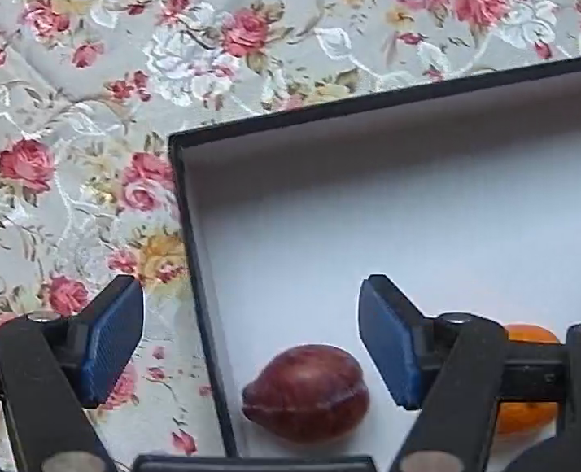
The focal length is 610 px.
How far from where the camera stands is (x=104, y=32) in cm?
24.4

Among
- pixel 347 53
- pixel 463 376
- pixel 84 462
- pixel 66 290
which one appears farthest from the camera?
pixel 347 53

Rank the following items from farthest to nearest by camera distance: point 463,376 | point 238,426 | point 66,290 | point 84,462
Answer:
point 66,290, point 238,426, point 463,376, point 84,462

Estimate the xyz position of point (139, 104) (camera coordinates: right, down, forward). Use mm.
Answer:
(-62, -53, 239)

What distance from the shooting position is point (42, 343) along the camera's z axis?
9.2 centimetres

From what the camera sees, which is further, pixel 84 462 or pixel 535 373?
pixel 535 373

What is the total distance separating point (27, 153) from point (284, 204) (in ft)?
0.356

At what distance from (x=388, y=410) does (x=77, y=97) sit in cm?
17.8

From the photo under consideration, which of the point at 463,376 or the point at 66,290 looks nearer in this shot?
the point at 463,376

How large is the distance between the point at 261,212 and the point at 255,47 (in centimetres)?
7.1

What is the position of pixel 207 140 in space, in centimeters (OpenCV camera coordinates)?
(-2.8, -3.2, 20.2)

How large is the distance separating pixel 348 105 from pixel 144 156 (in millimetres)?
85

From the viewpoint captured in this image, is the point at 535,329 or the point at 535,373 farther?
the point at 535,329

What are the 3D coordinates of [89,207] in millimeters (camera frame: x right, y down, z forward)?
(-79, -10, 231)

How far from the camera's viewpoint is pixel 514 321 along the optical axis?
0.229 metres

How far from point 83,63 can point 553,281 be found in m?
0.217

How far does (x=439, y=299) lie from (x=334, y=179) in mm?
62

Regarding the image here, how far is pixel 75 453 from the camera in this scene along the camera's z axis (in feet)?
0.214

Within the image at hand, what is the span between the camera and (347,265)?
0.230m

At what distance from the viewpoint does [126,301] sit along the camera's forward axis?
0.421 ft

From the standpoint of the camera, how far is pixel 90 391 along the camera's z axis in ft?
0.331

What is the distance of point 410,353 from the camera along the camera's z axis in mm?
108

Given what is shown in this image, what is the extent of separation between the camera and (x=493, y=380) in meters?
0.085
